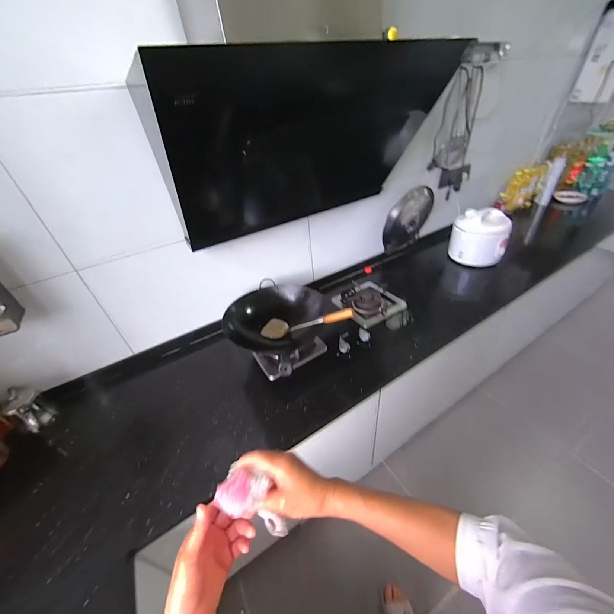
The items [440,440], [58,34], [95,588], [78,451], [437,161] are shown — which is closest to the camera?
[95,588]

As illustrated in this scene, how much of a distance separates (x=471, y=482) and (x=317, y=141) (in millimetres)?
1799

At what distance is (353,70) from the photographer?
0.849m

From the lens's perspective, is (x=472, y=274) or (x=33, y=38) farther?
(x=472, y=274)

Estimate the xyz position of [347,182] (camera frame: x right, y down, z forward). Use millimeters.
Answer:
(160, -497, 1080)

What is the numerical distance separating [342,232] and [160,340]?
0.912 meters

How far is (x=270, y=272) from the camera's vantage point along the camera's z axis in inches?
47.70

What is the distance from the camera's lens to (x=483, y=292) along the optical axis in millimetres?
1548

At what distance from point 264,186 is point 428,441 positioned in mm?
1624

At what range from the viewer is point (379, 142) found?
0.967 meters

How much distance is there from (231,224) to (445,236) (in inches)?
45.67

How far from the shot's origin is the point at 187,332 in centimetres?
115.4

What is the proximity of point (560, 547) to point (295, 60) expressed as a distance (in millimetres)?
2198

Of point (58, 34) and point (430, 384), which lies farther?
point (430, 384)

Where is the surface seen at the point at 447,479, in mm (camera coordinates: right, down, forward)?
(781, 955, 1495)

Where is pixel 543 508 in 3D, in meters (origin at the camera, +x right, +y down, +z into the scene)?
(1.069, 0.911, 1.217)

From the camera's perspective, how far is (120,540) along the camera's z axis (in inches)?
24.05

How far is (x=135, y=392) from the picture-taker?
93.3cm

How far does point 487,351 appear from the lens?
1501 mm

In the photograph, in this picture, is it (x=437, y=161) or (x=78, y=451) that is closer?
(x=78, y=451)

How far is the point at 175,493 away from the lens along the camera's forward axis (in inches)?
26.70

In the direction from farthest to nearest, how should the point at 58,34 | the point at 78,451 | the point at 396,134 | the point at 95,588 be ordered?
the point at 396,134 → the point at 78,451 → the point at 58,34 → the point at 95,588

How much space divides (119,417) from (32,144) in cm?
78.9
